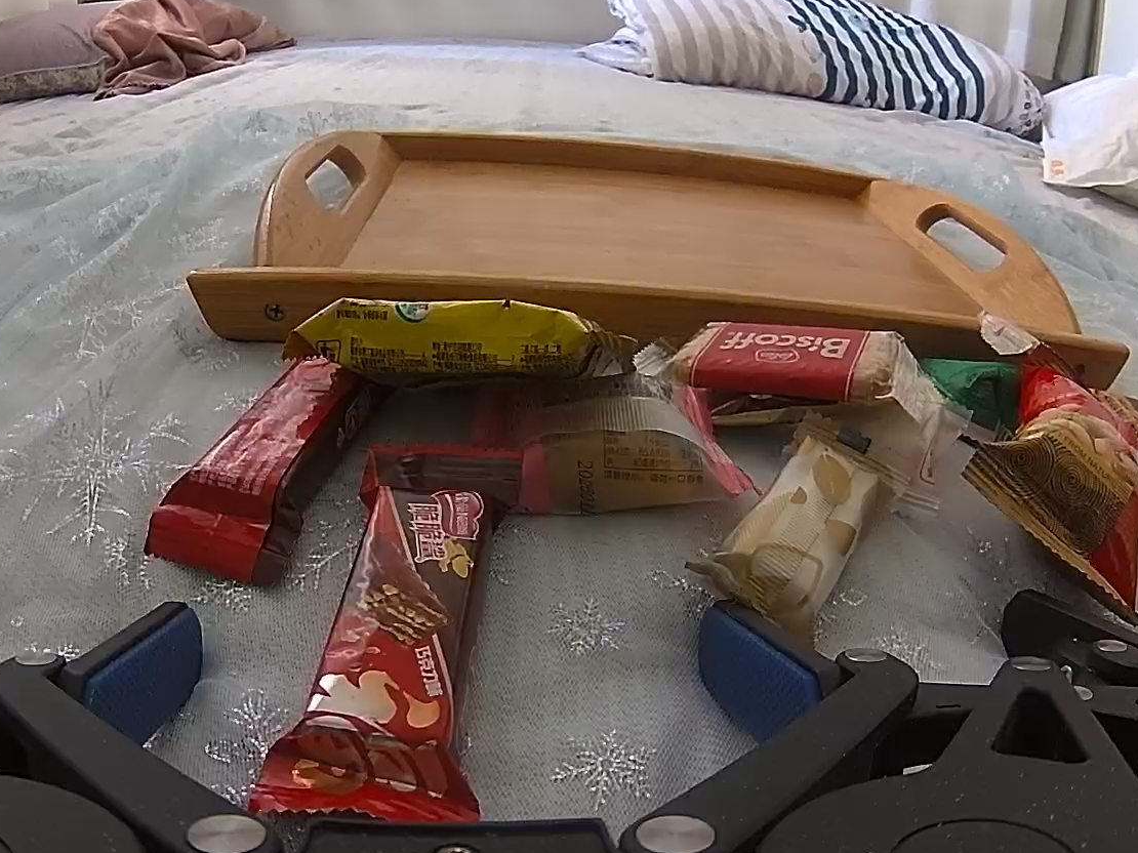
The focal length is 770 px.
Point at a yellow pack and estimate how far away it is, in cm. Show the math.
Pixel: (448, 340)
Edge pixels: (461, 301), (461, 381)
Size in the image = 381 - 301 = 80 px
True size ≈ 1.9 cm
Depth = focal length × true size / size in the image = 770 × 1.9 / 80 = 18.3 cm
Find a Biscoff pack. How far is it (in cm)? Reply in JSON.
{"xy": [790, 360], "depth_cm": 19.7}
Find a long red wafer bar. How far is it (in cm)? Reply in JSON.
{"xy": [402, 633], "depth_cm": 13.2}
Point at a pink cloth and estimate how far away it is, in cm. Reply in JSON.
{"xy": [171, 34], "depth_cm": 104.3}
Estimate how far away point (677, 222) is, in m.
0.37
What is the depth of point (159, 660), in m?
0.12
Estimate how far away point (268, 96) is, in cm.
81.2
